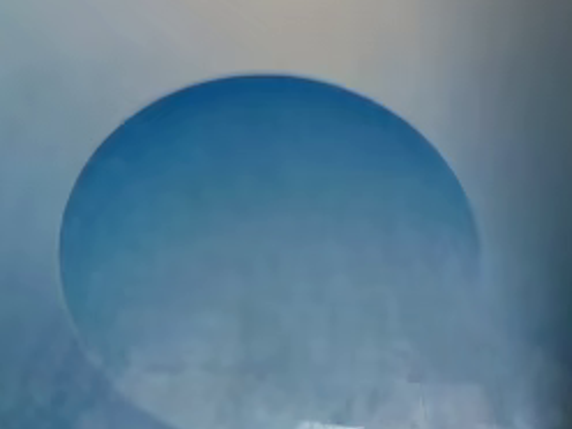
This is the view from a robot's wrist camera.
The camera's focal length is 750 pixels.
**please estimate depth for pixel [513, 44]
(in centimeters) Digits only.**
7.0

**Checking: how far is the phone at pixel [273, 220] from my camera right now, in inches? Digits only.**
3.1

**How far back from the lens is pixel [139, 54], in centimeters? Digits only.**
7.1

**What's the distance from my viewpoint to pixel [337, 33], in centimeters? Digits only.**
6.9

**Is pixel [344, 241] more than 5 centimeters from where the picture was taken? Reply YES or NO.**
YES

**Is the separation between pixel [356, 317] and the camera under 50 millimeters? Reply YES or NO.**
NO

